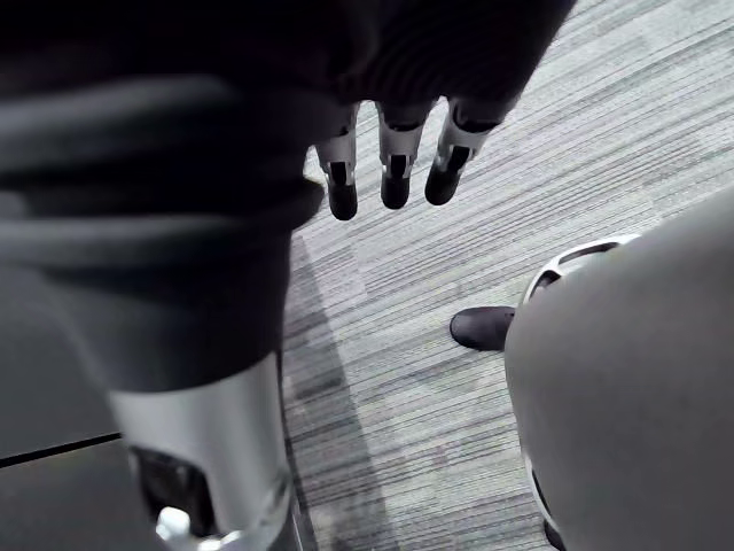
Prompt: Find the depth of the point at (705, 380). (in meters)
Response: 0.106 meters.

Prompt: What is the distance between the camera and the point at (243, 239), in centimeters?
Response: 5.9 centimeters.

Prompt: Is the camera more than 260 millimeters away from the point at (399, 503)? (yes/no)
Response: Yes.

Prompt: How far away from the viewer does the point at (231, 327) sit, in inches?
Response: 2.6 inches.

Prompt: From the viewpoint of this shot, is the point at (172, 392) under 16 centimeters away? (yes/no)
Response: Yes.

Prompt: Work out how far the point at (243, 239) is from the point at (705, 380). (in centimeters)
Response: 14.2 centimeters.

